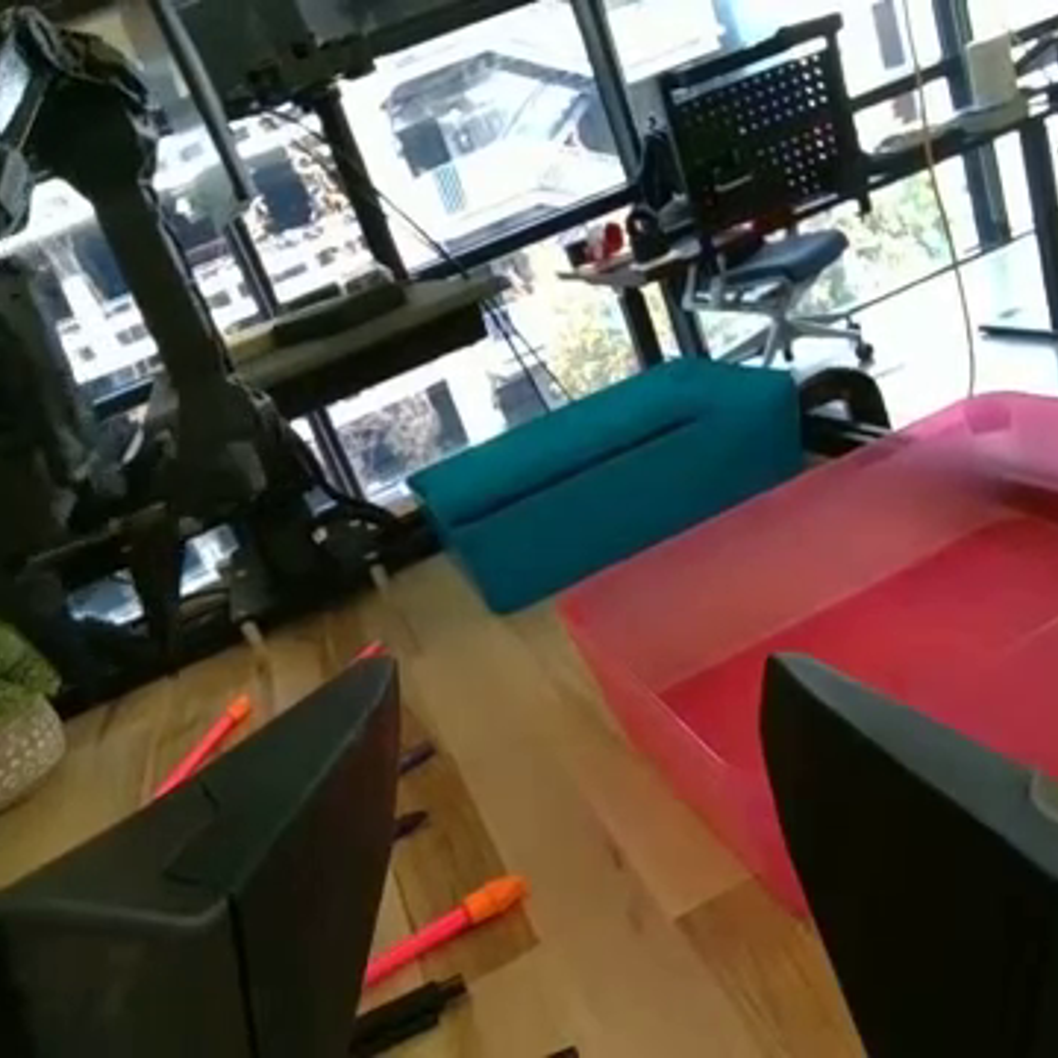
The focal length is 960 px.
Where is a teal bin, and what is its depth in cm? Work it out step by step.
Location: (639, 459)
Edge pixels: (449, 549), (794, 392)
Apparent size = sqrt((794 - 449)^2 + (549 - 392)^2) = 379 px
Actual size ≈ 25.4 cm
Distance from the camera = focal length * actual size / apparent size = 960 * 25.4 / 379 = 64.3 cm
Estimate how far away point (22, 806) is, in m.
0.604
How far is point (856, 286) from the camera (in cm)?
340.9
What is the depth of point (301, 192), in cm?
293.6
